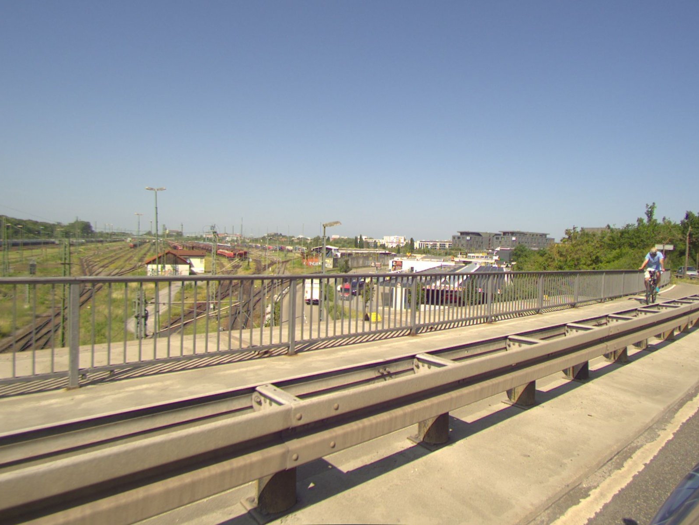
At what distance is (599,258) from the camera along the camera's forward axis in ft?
174

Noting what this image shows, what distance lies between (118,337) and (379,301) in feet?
141

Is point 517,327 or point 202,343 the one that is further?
point 202,343

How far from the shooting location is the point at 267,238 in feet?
156

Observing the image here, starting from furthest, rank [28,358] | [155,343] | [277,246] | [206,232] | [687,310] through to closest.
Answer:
[277,246] > [206,232] > [155,343] > [28,358] > [687,310]

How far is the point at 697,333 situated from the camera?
26.9ft

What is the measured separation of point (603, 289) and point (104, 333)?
4206cm

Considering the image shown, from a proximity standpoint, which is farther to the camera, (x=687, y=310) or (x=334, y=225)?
(x=334, y=225)

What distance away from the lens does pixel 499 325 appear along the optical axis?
8.22 metres

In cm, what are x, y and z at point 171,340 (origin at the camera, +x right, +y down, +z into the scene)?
(-1723, 718, 4217)

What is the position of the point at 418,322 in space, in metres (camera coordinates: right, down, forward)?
(1.30, 1.08, 8.19)

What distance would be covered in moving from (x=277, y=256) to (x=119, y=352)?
40.8 m

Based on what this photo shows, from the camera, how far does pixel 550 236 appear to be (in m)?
31.5

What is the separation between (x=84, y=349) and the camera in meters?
36.7

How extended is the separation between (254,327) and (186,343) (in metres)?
9.11

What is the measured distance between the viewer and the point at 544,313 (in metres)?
10.1

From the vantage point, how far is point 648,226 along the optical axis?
61727mm

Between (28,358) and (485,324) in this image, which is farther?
(28,358)

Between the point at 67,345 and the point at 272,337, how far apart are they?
1668 centimetres

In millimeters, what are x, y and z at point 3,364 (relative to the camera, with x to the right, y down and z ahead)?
(-26609, 7526, 33814)

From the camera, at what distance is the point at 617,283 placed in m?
14.4

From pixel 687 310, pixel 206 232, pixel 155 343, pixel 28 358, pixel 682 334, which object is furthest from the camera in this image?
pixel 206 232

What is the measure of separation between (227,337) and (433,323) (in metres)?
40.2
